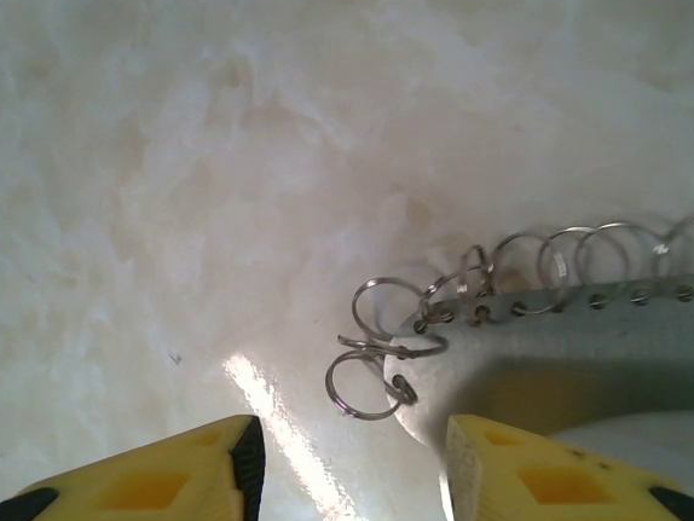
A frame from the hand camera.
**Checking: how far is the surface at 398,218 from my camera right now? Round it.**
0.15 m

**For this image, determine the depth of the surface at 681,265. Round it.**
0.12 m

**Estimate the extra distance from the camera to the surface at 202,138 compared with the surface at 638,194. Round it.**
0.06 m

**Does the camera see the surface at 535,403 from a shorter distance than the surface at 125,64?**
yep

